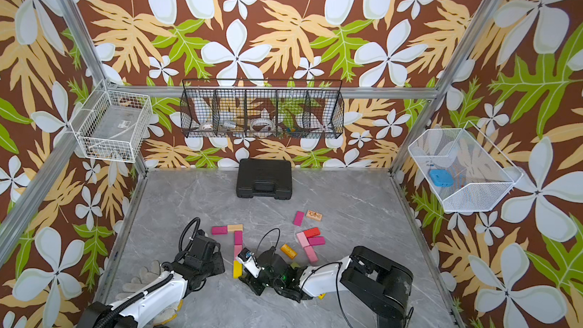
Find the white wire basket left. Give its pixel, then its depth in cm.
(108, 125), 86.4 cm
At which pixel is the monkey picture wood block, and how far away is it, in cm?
(311, 214), 105.9 cm
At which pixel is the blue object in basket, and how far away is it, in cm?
(439, 178), 83.7 cm
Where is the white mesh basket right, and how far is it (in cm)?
(467, 172), 83.0 cm
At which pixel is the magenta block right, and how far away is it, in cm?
(312, 240), 102.6 cm
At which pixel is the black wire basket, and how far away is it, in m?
(227, 107), 1.008 m
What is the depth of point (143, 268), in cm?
92.2
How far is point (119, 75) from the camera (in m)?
0.920
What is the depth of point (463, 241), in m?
0.844
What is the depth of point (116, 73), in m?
0.912
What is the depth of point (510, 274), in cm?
68.1
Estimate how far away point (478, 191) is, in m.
0.783
